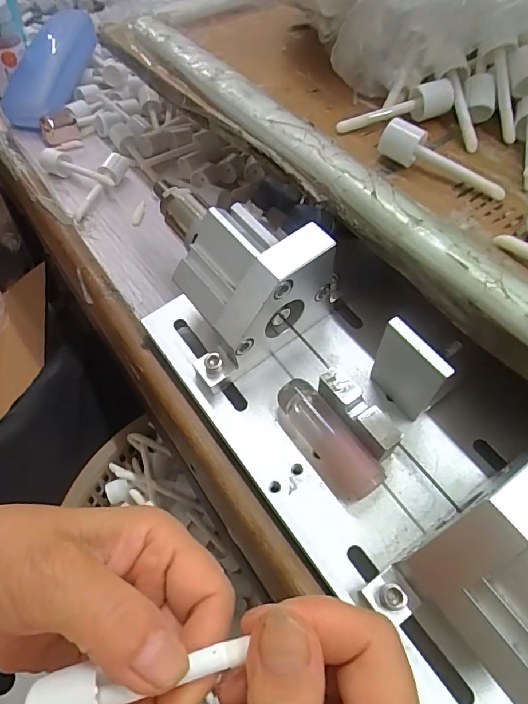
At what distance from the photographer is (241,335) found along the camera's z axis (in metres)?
0.24

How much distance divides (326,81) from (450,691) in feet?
1.21

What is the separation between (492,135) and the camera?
29.3 cm

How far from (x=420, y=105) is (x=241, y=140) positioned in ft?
0.38

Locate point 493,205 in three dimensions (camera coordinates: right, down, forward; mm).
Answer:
(128, -82, 251)

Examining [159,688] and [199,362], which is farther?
[199,362]

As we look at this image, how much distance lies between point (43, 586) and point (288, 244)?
0.589 ft

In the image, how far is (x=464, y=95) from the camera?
28.8 centimetres

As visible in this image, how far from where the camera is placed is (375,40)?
284 millimetres

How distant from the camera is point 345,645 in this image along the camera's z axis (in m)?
0.12

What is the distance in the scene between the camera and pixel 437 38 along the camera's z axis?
11.01 inches

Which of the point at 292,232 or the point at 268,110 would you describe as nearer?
the point at 292,232

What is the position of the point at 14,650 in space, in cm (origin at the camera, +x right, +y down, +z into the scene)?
(-8.6, 10.3, 15.6)

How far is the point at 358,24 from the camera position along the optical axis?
0.886ft

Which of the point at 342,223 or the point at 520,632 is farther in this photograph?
the point at 342,223

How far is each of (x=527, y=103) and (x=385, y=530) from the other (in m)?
0.27

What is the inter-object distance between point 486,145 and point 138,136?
31.4 cm

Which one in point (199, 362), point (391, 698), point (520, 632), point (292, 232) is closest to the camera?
point (391, 698)

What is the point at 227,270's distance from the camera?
0.805ft

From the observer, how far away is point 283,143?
0.27 m

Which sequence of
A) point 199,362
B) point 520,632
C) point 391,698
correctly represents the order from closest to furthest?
point 391,698 < point 520,632 < point 199,362

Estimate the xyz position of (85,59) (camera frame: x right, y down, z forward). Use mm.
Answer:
(-194, -318, 490)

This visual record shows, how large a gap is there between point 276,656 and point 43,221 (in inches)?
14.63
